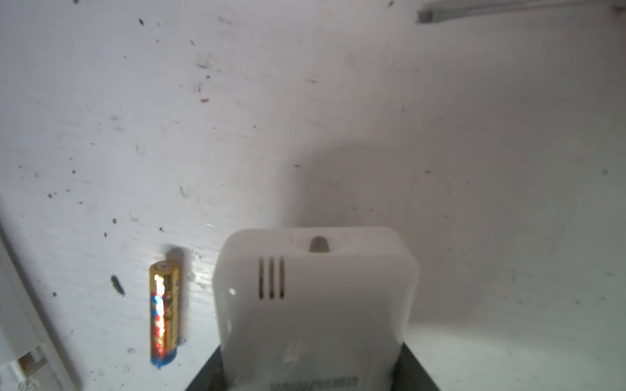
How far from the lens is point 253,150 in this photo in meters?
0.091

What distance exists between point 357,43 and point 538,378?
0.473ft

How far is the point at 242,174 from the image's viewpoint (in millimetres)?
93

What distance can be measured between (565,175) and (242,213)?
11.5 centimetres

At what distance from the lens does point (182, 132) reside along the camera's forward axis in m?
0.091

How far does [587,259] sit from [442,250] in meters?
0.052

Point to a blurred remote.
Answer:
[315,312]

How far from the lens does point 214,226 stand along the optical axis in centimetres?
9.8

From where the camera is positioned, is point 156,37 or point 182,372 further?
point 182,372

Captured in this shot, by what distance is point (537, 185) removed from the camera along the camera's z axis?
8.8cm

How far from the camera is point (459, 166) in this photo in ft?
0.290

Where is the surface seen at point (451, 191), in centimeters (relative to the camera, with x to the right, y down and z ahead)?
(4.9, -0.1, 9.0)

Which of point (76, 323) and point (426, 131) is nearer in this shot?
point (426, 131)

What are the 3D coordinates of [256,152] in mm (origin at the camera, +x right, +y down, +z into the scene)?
(-20, -14, 91)

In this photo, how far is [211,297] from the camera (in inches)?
4.16

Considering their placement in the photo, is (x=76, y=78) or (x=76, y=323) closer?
(x=76, y=78)

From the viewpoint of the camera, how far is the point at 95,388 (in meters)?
0.121
